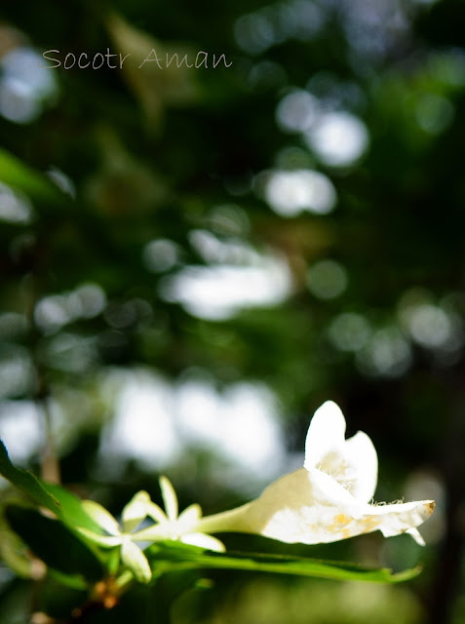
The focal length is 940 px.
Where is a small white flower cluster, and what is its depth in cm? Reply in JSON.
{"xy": [279, 506], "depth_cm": 10.7}
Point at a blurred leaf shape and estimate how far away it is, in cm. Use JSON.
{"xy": [265, 564], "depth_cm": 10.4}
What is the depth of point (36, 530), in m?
0.113
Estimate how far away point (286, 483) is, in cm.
10.6
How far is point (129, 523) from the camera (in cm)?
11.0
